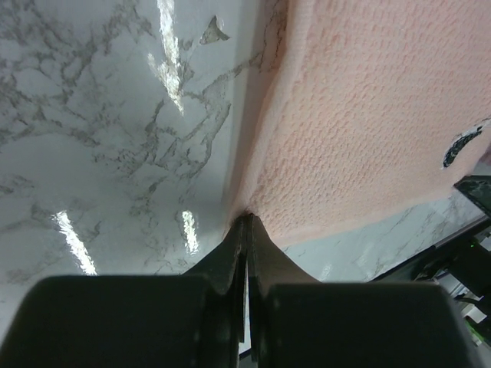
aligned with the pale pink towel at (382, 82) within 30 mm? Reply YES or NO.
NO
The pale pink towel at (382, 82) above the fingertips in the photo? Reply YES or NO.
YES.
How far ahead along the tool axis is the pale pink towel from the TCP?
Along where the gripper points, the separation between its tips and the pale pink towel is 44 mm.
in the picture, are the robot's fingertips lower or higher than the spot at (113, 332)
In the picture, the robot's fingertips appear higher than the spot at (113, 332).
